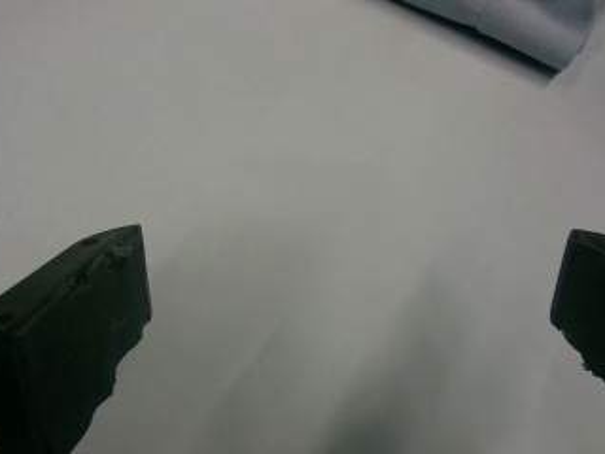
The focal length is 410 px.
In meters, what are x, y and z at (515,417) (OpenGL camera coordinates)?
(0.068, -0.061, -0.129)

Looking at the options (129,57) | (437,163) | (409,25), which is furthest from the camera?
(409,25)

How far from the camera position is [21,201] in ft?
0.529

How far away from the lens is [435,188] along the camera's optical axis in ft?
0.583

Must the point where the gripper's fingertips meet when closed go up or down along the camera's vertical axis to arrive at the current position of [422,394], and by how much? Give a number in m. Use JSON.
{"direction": "down", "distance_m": 0.046}

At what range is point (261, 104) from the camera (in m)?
0.199

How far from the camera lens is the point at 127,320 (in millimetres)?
82

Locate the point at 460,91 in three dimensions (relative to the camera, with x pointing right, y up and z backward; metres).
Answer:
(0.084, 0.071, -0.214)

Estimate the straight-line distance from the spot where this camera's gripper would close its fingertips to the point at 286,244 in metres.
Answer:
0.048

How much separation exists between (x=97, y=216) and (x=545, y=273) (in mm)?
176

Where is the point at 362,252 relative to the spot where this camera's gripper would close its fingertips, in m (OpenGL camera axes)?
(0.011, -0.002, -0.045)

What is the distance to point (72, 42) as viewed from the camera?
0.709 ft

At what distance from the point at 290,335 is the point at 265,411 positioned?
0.025 m

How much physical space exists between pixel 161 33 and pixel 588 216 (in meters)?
0.231

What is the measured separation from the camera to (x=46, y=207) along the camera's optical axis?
6.31 inches

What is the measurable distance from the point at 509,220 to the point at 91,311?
0.160 m

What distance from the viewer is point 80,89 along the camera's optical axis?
0.197m

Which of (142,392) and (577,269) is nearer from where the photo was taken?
(577,269)

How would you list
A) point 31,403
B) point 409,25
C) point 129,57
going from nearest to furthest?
point 31,403 < point 129,57 < point 409,25

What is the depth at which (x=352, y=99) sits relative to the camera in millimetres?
206

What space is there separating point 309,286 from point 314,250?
0.015 metres

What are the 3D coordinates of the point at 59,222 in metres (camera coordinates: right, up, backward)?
(-0.092, 0.002, -0.157)

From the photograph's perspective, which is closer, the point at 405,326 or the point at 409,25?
the point at 405,326

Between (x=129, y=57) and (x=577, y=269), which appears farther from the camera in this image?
(x=129, y=57)

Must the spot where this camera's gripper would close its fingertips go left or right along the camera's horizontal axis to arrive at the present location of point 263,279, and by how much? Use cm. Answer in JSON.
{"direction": "left", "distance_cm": 2.6}

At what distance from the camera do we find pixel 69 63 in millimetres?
207

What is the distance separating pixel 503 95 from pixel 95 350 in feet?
0.730
